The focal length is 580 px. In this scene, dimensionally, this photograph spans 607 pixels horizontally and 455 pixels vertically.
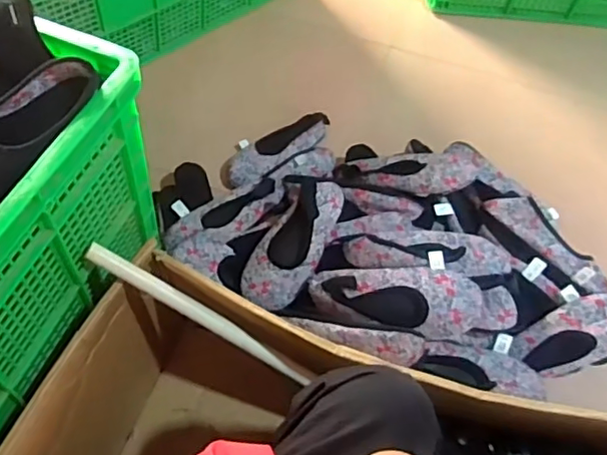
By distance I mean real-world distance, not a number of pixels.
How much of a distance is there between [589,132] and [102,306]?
3.882 feet

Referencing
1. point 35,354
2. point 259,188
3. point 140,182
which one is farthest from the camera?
point 259,188

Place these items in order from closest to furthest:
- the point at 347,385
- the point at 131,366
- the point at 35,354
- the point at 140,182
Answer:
the point at 347,385 < the point at 35,354 < the point at 140,182 < the point at 131,366

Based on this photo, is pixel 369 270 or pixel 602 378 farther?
pixel 602 378

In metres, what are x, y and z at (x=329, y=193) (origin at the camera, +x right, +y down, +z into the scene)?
(0.041, -0.059, 1.026)

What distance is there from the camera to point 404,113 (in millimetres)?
1420

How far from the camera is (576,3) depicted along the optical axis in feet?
5.235

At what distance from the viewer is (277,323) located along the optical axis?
78.5 cm

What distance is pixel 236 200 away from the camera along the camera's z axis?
3.593 ft

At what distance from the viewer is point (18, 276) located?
24.71 inches

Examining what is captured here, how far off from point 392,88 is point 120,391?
94.1 cm

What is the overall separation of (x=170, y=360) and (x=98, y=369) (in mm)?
147

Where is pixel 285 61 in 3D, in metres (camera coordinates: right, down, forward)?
(-0.049, -0.440, 1.534)

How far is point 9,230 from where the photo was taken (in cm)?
56.0

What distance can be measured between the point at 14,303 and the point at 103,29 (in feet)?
2.575

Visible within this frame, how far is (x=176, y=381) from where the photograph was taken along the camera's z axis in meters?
0.999

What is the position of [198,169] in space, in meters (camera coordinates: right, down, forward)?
(-0.217, -0.119, 1.183)

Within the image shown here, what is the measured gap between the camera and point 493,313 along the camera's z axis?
952mm

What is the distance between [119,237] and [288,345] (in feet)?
0.985

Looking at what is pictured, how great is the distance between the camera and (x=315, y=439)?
21.82 inches

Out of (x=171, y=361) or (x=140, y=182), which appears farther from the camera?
(x=171, y=361)

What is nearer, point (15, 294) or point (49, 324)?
point (15, 294)

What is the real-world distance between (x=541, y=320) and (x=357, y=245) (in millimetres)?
320
